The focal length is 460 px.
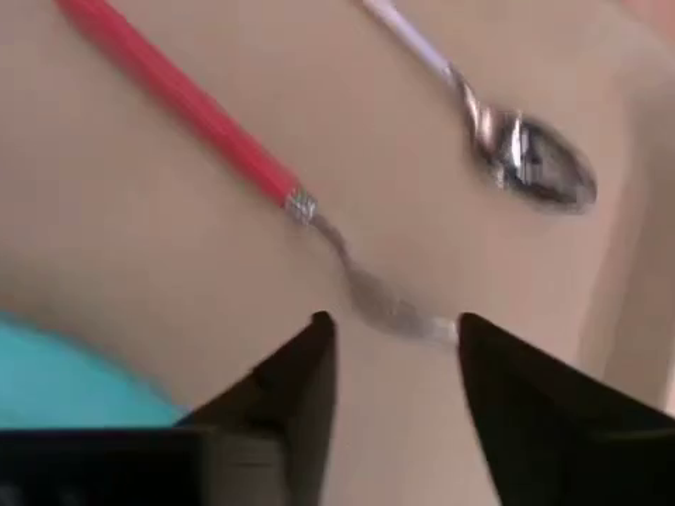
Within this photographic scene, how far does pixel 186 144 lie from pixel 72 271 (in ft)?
0.180

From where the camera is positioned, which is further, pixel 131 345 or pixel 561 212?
pixel 561 212

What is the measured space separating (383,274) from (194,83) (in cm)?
9.5

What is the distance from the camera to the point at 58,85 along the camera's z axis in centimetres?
15.0

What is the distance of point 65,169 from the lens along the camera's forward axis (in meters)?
0.149

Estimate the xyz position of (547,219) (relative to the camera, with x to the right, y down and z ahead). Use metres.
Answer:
(0.091, -0.014, 0.193)

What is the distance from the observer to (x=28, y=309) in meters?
0.142

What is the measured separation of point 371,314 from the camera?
0.557 ft

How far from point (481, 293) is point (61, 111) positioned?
163 millimetres

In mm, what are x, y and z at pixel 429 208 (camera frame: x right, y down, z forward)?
(37, -18, 179)

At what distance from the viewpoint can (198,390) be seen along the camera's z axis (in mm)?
152

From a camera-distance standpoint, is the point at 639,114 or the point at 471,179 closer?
the point at 471,179

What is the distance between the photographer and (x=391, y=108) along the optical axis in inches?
7.04

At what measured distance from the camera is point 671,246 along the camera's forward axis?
0.651 ft

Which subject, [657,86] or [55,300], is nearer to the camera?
[55,300]

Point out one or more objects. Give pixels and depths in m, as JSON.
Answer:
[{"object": "spoon", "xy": [519, 148], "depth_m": 0.192}, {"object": "tray floor", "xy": [28, 241], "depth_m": 0.144}, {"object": "plate", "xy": [16, 373], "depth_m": 0.126}, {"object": "fork", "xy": [239, 155], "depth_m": 0.158}]

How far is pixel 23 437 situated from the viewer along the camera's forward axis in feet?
0.117

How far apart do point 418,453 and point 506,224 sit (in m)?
0.098
